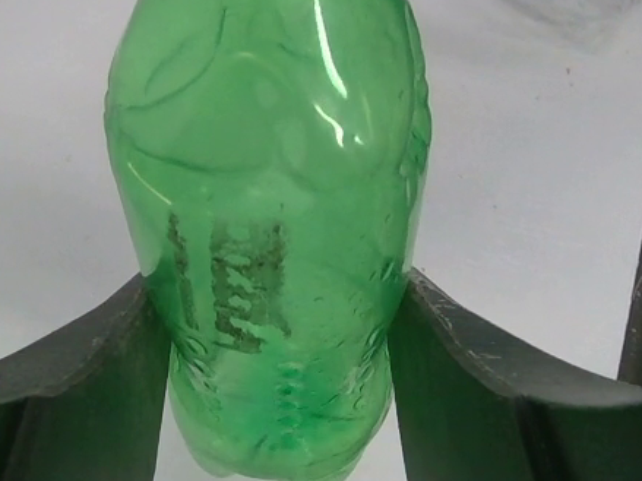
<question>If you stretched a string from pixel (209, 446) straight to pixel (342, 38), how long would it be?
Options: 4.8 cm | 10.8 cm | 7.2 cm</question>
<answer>10.8 cm</answer>
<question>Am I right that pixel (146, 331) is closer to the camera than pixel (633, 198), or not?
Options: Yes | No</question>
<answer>Yes</answer>
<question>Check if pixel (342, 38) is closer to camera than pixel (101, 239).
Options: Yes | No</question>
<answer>Yes</answer>
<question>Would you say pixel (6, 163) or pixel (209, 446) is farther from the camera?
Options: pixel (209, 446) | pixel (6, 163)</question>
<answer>pixel (6, 163)</answer>
